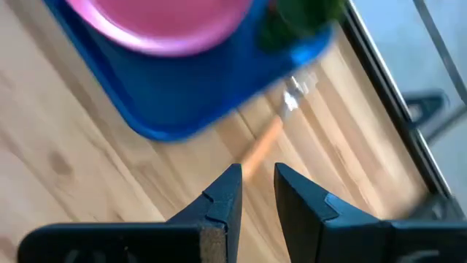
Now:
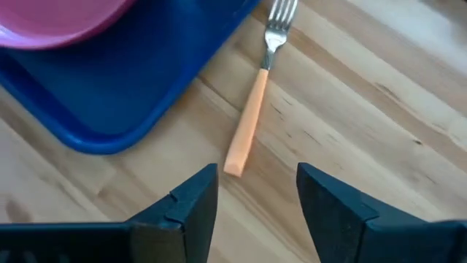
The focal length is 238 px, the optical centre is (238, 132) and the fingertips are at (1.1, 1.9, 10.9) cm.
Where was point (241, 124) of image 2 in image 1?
[254, 147]
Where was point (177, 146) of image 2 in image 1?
[206, 148]
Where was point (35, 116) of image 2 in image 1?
[107, 95]
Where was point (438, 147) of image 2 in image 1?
[352, 192]
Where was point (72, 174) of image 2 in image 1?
[117, 144]
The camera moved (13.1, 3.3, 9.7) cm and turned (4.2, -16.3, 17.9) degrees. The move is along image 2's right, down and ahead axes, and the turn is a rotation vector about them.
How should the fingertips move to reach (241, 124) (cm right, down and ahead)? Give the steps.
In image 1: (254, 147)
Lens distortion: small
Without the rotation = (254, 147) rotated by (-4.2, 16.3, -17.9) degrees = (332, 149)
Shift in x = 332 − 241 = 91 px
Pixels from centre = 332 − 238 = 94 px
Depth = (focal length × move right − pixels from centre × move ahead) ÷ shift = (238 × 13.1 − 94 × 9.7) ÷ 91 = (3117.8 − 911.8) ÷ 91 = 2206 ÷ 91 = 24.2 cm
Right of the camera = (x − centre x) × depth ÷ focal length = (241 − 238) × 24.2 ÷ 238 = 0.3 cm
Down from the camera = (y − centre y) × depth ÷ focal length = (124 − 132) × 24.2 ÷ 238 = -0.8 cm
Offset = (right, down, depth) − fingertips = (0.3, -0.8, 24.2) − (1.1, 1.9, 10.9) = (-0.8, -2.7, 13.3) cm
If I closed now, would that point be between the fingertips? no
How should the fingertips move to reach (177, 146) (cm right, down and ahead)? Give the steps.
In image 1: (206, 148)
Lens distortion: small
Without the rotation = (206, 148) rotated by (-4.2, 16.3, -17.9) degrees = (282, 164)
Shift in x = 282 − 177 = 105 px
Pixels from centre = 282 − 238 = 44 px
Depth = (focal length × move right − pixels from centre × move ahead) ÷ shift = (238 × 13.1 − 44 × 9.7) ÷ 105 = (3117.8 − 426.8) ÷ 105 = 2691 ÷ 105 = 25.6 cm
Right of the camera = (x − centre x) × depth ÷ focal length = (177 − 238) × 25.6 ÷ 238 = -6.6 cm
Down from the camera = (y − centre y) × depth ÷ focal length = (146 − 132) × 25.6 ÷ 238 = 1.5 cm
Offset = (right, down, depth) − fingertips = (-6.6, 1.5, 25.6) − (1.1, 1.9, 10.9) = (-7.7, -0.4, 14.7) cm
If I closed now, would that point be between the fingertips? no
